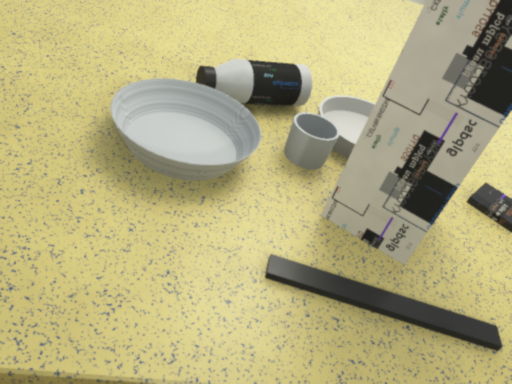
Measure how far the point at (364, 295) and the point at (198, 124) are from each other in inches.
Approximately 9.9 inches.
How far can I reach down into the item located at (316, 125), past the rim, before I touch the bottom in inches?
Approximately 1.4 inches.
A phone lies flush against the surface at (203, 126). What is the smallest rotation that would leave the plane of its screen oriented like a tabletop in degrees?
Approximately 1°.
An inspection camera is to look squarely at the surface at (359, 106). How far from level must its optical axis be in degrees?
Approximately 12°.
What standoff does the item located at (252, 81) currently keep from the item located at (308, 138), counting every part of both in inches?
Approximately 2.3 inches.
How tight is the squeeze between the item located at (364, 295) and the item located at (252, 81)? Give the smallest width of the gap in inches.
Approximately 8.9 inches.
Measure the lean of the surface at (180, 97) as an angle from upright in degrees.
Approximately 29°.
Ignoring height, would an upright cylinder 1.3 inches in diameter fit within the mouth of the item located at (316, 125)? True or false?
True.
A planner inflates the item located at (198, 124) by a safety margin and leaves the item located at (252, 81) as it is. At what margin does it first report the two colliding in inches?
Approximately 0.5 inches.
